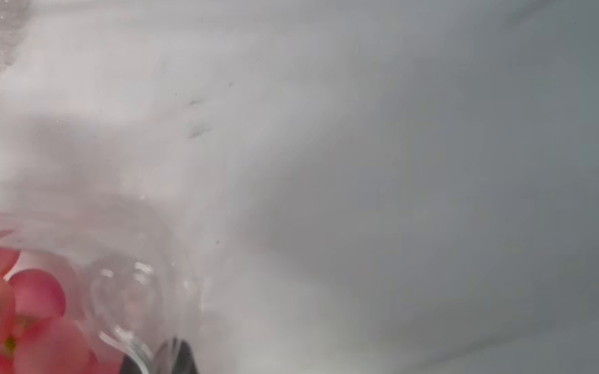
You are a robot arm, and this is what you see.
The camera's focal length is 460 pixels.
Q: Between the point at (x=26, y=167) and the point at (x=358, y=101), which is further from where the shot was taken?
A: The point at (x=26, y=167).
Q: please estimate depth for the point at (x=569, y=285)
A: 11.0 centimetres.
Q: Need depth of the point at (x=576, y=32) from the camera.
A: 10.3 centimetres.
Q: What distance separates the point at (x=542, y=37) from the camera?
A: 10.5 centimetres.
Q: Could you estimate how far the point at (x=289, y=301) is from the camera?
A: 12.3 centimetres.
Q: please estimate depth for the point at (x=580, y=336)
A: 11.1 centimetres.
